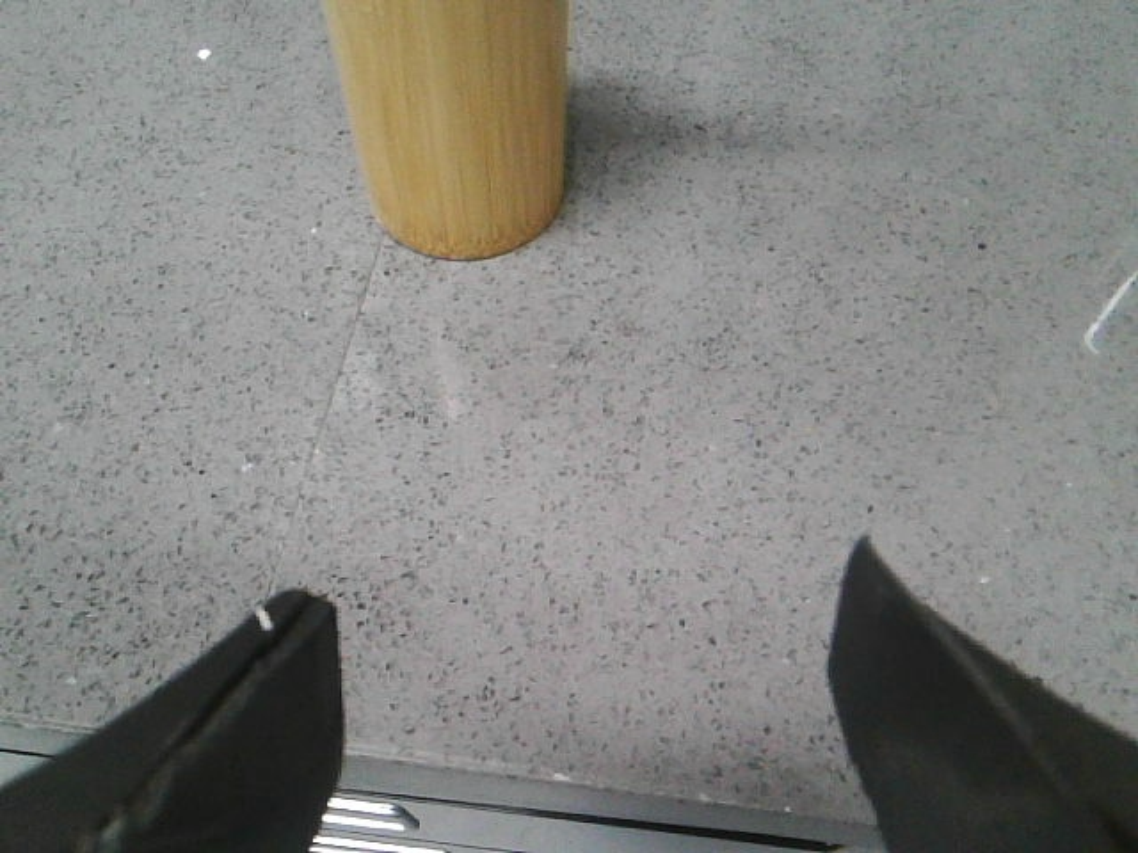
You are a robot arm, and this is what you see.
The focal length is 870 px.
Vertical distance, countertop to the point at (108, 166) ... 0.000 metres
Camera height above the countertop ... 0.261 metres
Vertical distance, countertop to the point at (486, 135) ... 0.062 metres
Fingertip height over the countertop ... 0.146 metres
